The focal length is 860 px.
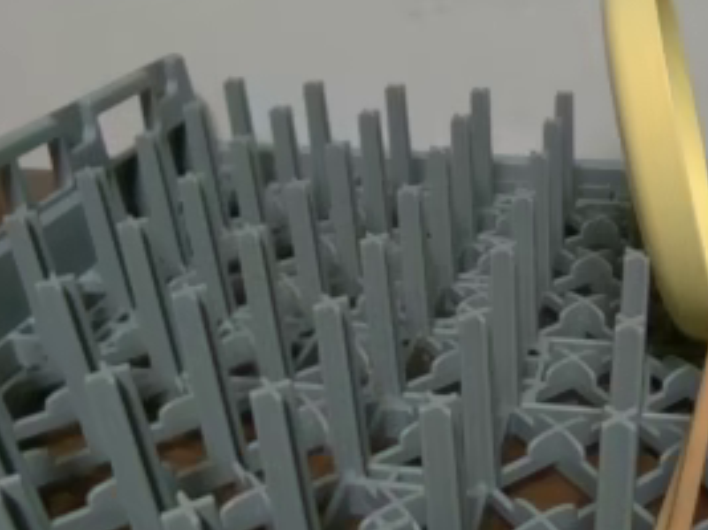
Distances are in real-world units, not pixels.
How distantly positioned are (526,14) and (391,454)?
33.5cm

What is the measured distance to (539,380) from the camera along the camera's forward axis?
1.263 ft

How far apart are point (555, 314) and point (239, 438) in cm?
18.1

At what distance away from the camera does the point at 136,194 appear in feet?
1.894

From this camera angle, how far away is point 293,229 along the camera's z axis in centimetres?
52.2

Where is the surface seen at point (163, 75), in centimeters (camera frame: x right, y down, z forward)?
(-11.9, -12.2, 61.3)

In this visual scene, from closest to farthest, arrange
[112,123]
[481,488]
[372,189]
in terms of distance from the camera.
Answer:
1. [481,488]
2. [372,189]
3. [112,123]

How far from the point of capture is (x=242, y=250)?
1.282 ft

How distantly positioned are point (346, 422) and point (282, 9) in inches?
14.58

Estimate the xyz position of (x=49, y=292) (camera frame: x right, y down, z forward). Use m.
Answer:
(-0.109, 0.012, 0.348)

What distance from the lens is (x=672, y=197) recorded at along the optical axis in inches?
11.60

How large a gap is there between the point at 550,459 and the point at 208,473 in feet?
0.451

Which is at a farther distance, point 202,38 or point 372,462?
point 202,38

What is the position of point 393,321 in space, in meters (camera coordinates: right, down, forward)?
(0.018, 0.025, 0.377)

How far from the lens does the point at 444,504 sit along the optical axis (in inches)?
10.55

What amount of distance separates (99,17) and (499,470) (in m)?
0.481

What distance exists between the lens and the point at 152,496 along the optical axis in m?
0.301

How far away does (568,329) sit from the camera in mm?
419

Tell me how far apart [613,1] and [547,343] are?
0.167 meters

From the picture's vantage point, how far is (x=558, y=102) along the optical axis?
1.819ft

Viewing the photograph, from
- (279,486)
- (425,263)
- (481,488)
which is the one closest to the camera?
(279,486)

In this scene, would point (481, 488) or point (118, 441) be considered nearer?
point (118, 441)

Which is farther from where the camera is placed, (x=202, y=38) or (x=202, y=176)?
(x=202, y=38)
